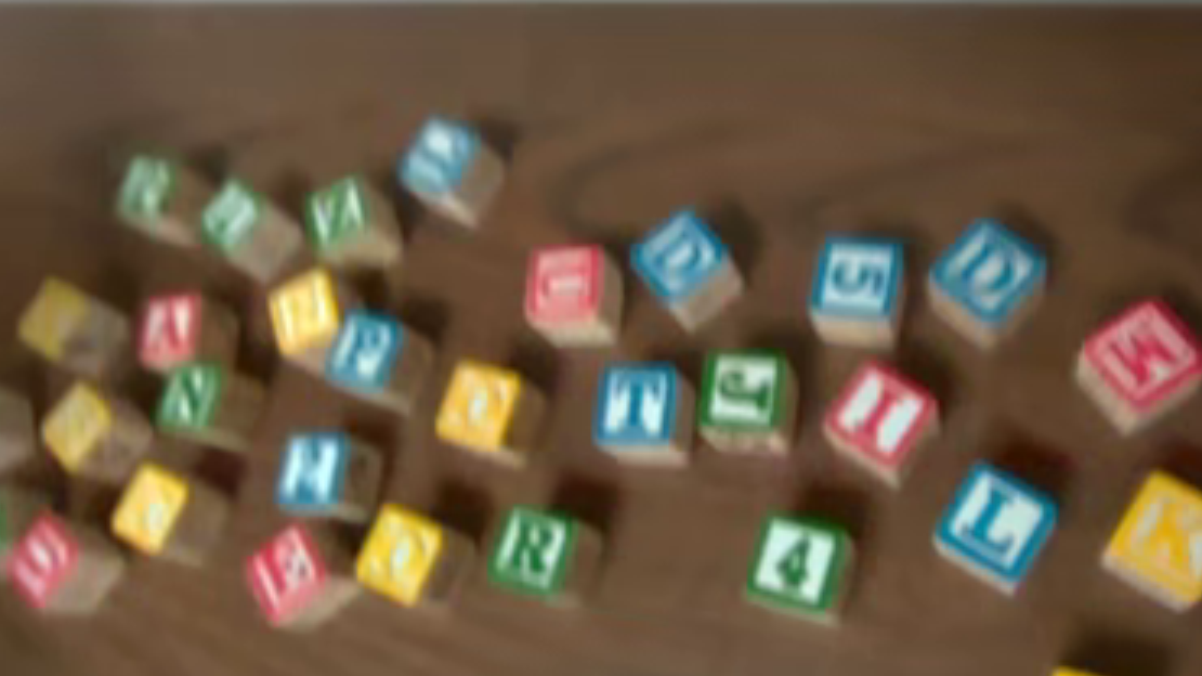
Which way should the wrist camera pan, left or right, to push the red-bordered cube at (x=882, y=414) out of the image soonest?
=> left
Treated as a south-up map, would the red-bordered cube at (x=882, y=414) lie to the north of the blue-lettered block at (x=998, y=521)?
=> no
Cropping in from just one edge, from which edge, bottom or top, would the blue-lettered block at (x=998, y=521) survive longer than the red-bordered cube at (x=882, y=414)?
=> top
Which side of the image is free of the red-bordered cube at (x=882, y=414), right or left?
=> left
